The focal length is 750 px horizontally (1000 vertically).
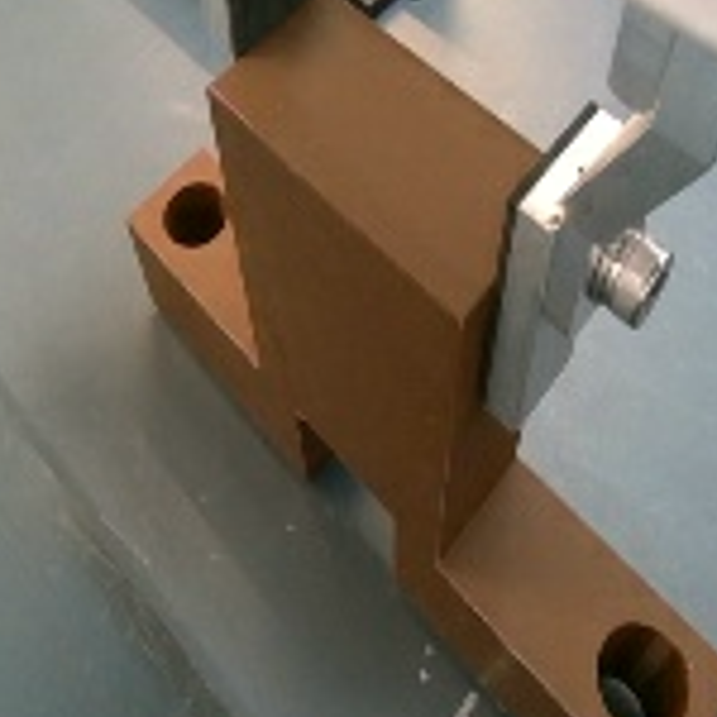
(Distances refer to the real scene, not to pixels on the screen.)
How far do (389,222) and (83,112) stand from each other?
200 mm

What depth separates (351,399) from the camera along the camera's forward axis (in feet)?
0.537

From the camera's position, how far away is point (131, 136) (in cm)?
27.9

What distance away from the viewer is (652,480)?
0.707 ft

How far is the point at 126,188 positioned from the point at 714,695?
218mm

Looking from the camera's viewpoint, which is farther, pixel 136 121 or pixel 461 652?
pixel 136 121

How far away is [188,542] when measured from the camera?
210 mm

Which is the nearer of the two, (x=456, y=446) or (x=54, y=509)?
(x=456, y=446)

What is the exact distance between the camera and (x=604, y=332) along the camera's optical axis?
238mm

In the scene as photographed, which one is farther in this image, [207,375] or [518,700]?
[207,375]

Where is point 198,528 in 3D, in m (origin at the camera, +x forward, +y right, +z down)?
(0.212, -0.046, 0.037)

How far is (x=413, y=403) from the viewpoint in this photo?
0.466 ft

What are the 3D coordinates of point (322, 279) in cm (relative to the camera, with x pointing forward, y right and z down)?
(14.5, -0.7, -1.1)

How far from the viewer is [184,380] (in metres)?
0.233

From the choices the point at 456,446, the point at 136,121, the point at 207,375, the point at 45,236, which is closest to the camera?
the point at 456,446

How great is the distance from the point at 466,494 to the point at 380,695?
5.3cm

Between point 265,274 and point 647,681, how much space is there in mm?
120

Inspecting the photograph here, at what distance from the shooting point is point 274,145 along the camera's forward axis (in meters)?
0.134

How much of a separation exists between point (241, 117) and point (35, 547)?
103 mm

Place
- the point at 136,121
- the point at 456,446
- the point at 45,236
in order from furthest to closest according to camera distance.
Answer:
the point at 136,121
the point at 45,236
the point at 456,446

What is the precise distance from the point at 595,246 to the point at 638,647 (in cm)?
10.0

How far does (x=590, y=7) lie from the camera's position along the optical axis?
0.305 metres

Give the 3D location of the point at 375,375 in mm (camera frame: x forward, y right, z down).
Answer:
(148, 3, 3)
